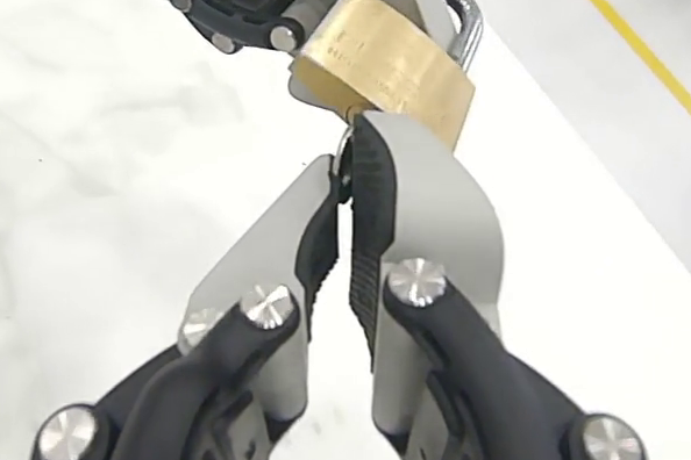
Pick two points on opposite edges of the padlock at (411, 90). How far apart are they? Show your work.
Actual size ≈ 4.6 cm
Edges: (314, 31), (464, 122)
Size in the image = √((464 - 314)² + (122 - 31)²) = 175 px
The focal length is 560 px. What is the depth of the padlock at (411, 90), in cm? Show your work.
Depth = focal length × actual size / size in the image = 560 × 4.6 / 175 = 14.7 cm
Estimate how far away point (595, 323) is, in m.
0.377
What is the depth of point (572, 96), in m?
1.743
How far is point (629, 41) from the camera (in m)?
2.024
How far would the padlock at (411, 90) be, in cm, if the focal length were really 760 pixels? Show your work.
Depth = focal length × actual size / size in the image = 760 × 4.6 / 175 = 20.0 cm
